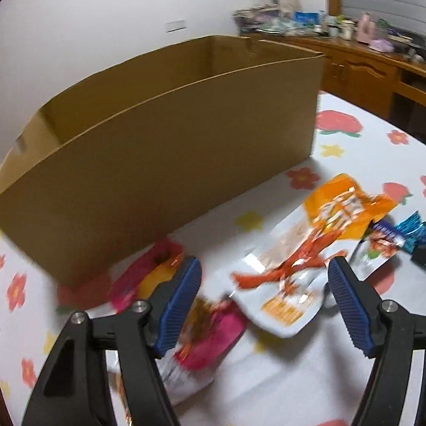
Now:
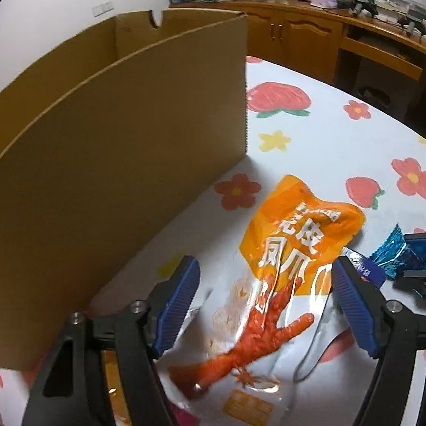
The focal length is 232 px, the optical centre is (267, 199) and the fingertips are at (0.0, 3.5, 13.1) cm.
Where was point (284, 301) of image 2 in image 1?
[328, 241]
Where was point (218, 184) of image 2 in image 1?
[288, 171]
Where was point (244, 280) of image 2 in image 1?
[301, 224]
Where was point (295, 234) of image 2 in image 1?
[342, 201]
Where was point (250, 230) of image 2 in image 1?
[311, 199]
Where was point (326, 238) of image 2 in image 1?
[365, 211]
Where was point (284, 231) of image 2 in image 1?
[335, 200]
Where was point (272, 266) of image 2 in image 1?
[323, 219]
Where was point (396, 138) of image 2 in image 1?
out of view
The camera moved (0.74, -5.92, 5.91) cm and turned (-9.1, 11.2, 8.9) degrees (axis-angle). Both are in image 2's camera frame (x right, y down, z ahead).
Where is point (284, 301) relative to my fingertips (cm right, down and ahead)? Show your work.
Match in image 1: (328, 241)
Lens distortion: small
Without the rotation = (328, 241) rotated by (9.1, -11.2, -8.9) degrees = (284, 197)
Shift in y = 197 - 301 = -104 px
Pixels from centre = 197 - 199 = -2 px
Depth = (focal length * move down - pixels from centre * move ahead) / shift = (232 * (-5.92) - (-2) * 5.91) / (-104) = (-1373.44 - (-11.82)) / (-104) = -1361.62 / (-104) = 13.1 cm
Right of the camera ≈ 1.1 cm
Down from the camera ≈ 6.2 cm
From the fingertips = (right, down, depth) - fingertips = (1.1, 6.2, 13.1) - (0.0, 3.5, 13.1) = (1.1, 2.7, 0.0) cm
Between the fingers? no
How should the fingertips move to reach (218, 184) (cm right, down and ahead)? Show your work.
Match in image 1: (288, 171)
Lens distortion: small
Without the rotation = (288, 171) rotated by (9.1, -11.2, -8.9) degrees = (235, 133)
Shift in y = 133 - 184 = -51 px
Pixels from centre = 133 - 199 = -66 px
Depth = (focal length * move down - pixels from centre * move ahead) / shift = (232 * (-5.92) - (-66) * 5.91) / (-51) = (-1373.44 - (-390.06)) / (-51) = -983.38 / (-51) = 19.3 cm
Right of the camera = (x - centre x) * depth / focal length = (218 - 267) * 19.3 / 232 = -4.1 cm
Down from the camera = (y - centre y) * depth / focal length = (184 - 199) * 19.3 / 232 = -1.2 cm
From the fingertips = (right, down, depth) - fingertips = (-4.1, -1.2, 19.3) - (0.0, 3.5, 13.1) = (-4.1, -4.7, 6.2) cm
Between the fingers? no
